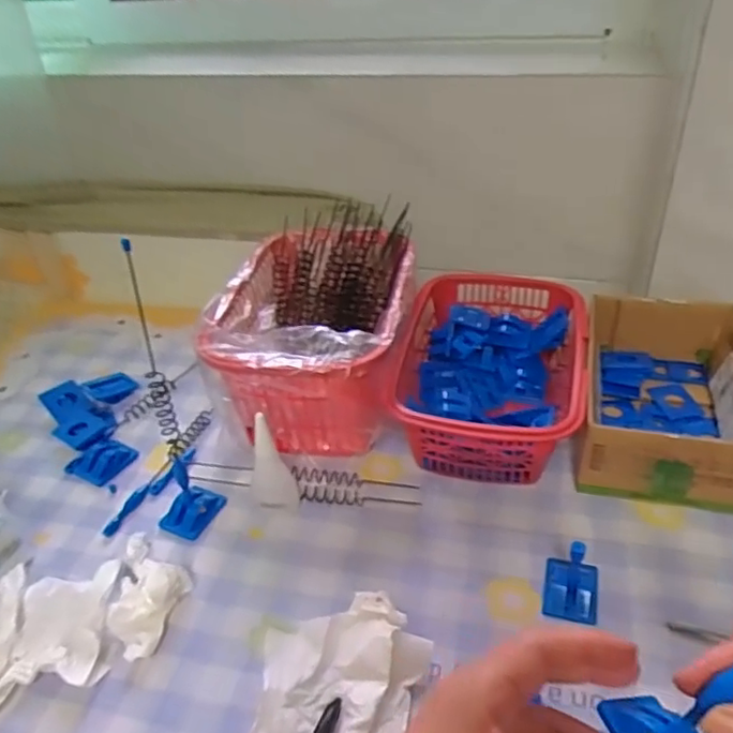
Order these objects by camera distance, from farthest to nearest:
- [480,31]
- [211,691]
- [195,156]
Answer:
[195,156]
[480,31]
[211,691]

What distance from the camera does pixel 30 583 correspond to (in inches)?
17.92

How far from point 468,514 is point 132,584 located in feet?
0.797

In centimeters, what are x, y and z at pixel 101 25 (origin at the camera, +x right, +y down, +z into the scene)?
(-34.0, -43.8, 84.9)

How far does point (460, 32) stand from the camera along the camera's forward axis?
747 millimetres

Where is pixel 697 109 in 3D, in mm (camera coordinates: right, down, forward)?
(266, -207, 533)

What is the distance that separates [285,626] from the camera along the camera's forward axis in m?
0.431

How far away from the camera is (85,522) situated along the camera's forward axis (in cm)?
51.5

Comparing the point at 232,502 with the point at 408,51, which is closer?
the point at 232,502

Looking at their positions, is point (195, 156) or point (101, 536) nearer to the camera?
point (101, 536)

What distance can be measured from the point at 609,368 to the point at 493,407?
0.112 metres

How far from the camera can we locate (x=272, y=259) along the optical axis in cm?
63.5

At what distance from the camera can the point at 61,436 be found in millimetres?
571

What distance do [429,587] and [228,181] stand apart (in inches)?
24.08

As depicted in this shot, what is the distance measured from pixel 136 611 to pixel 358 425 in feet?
0.667

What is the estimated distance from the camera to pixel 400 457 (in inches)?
21.55

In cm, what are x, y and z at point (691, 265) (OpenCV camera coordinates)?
(29.2, -9.1, 59.5)

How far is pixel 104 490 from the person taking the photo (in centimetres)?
53.7

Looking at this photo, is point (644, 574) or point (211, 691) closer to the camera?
point (211, 691)

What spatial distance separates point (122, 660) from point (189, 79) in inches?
25.54

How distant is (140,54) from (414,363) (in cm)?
49.9

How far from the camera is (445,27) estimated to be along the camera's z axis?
2.457 ft

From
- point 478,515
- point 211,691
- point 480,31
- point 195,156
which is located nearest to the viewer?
point 211,691
